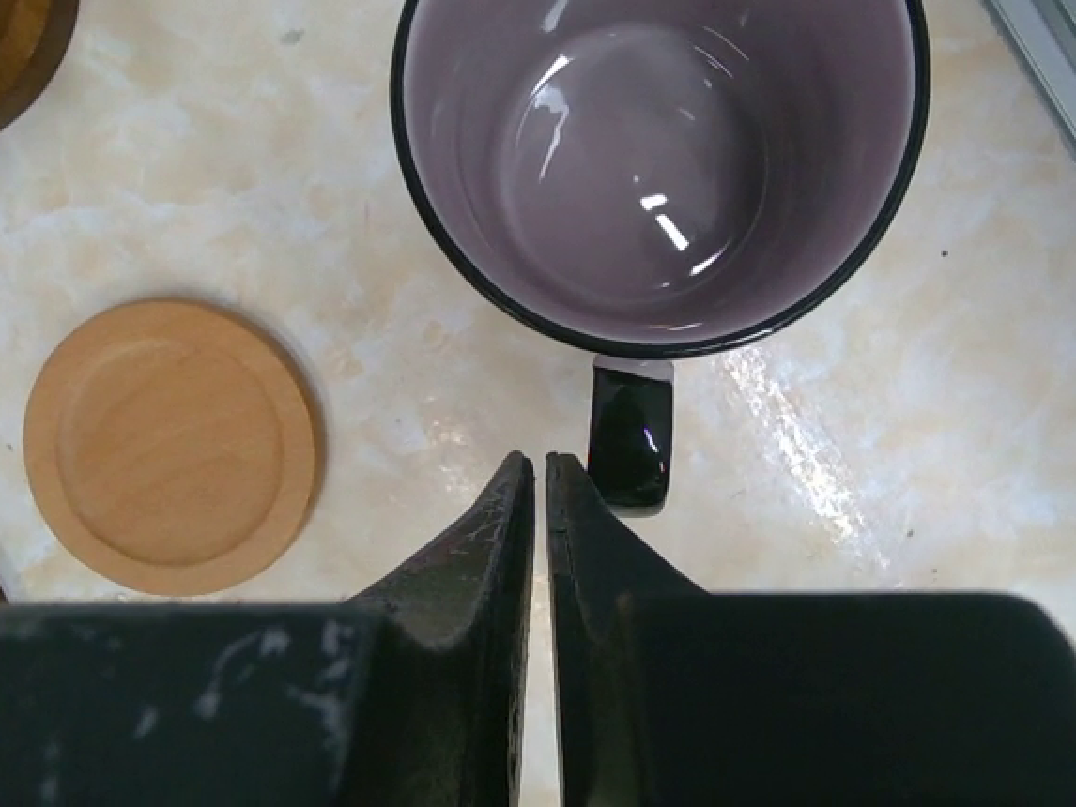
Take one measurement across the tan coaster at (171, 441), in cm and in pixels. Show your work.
Real size ≈ 9.0 cm
Edges: (25, 447), (318, 447)
Size in pixels = 318 - 25 = 293 px
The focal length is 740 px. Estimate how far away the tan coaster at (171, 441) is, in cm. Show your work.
Depth = focal length · real size / size in pixels = 740 · 9.0 / 293 = 22.7 cm
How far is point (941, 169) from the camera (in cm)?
21.0
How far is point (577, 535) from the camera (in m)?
0.098
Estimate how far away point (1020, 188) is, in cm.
21.0
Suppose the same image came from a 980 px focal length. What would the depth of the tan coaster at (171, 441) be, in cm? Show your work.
Depth = focal length · real size / size in pixels = 980 · 9.0 / 293 = 30.1 cm
